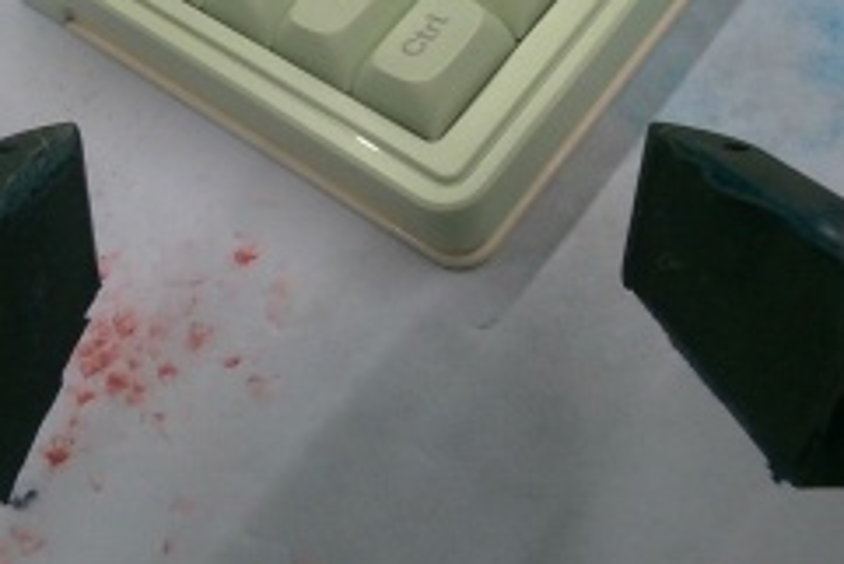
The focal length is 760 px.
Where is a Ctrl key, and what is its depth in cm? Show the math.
Position in the image: (432, 64)
Opposite edges: (389, 118), (478, 6)
Span in the image = √((478 − 389)² + (118 − 6)²) = 143 px
Actual span ≈ 2.3 cm
Distance = focal length × actual span / span in the image = 760 × 2.3 / 143 = 12.2 cm
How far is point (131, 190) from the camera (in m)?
0.163
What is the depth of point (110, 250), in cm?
15.8
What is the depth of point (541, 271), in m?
0.129
